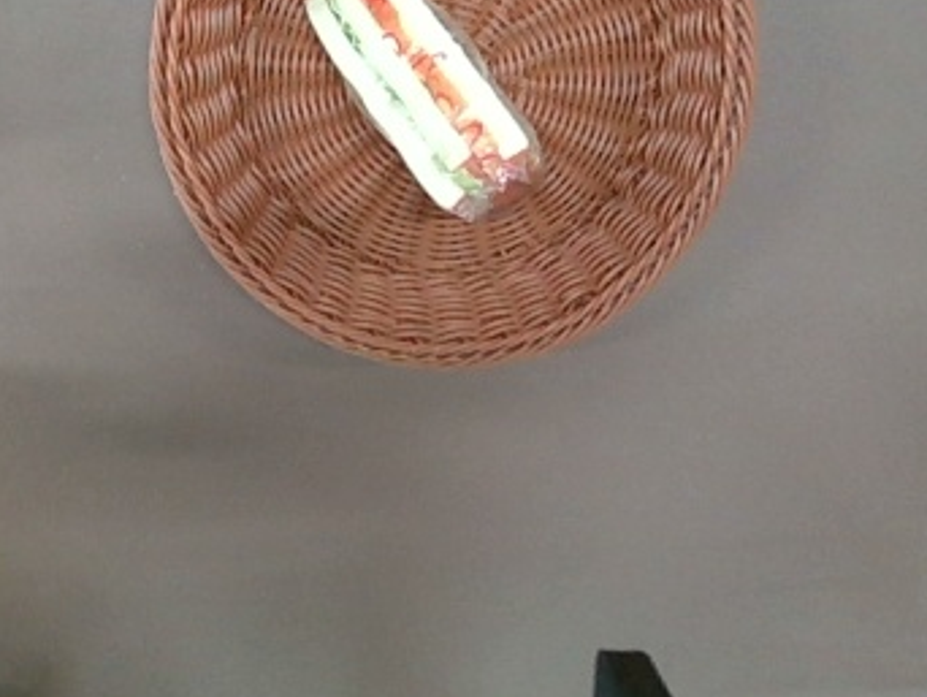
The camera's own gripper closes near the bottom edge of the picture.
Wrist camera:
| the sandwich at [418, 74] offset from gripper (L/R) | 3.5 cm to the right. |
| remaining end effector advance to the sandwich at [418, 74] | 32.9 cm. |
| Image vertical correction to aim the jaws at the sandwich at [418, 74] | Up. |
